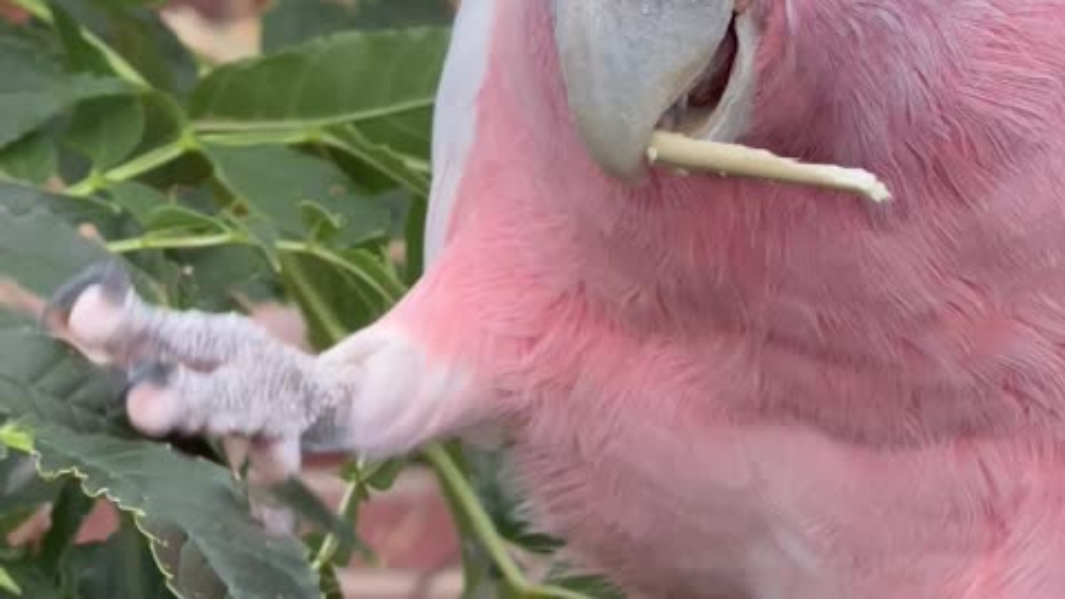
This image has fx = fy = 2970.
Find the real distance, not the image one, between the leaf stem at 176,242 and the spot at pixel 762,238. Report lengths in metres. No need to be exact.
around 0.10 m
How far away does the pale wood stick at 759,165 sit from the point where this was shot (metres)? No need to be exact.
around 0.45 m
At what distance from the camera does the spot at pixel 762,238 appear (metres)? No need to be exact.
around 0.48 m
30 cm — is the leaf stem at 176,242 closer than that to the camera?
no
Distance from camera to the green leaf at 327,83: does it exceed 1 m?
no
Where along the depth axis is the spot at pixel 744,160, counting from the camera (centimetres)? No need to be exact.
around 45 cm
